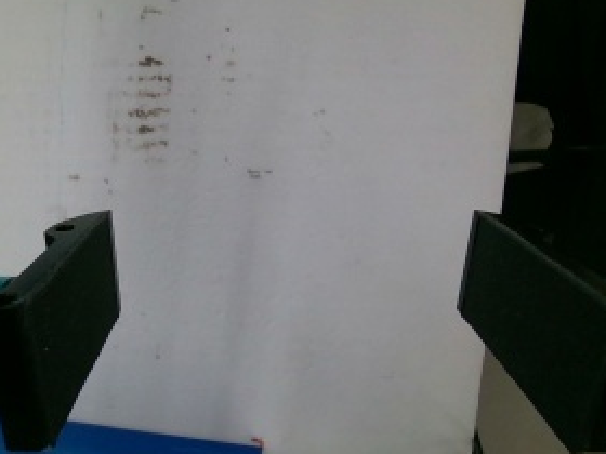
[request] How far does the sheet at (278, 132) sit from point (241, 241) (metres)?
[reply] 0.077
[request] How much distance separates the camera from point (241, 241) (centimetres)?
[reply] 31.8
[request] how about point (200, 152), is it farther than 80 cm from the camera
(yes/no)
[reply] No.
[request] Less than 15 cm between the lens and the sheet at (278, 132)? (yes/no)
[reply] No.
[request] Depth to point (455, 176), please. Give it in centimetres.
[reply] 32.0
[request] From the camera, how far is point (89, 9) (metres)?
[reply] 0.303
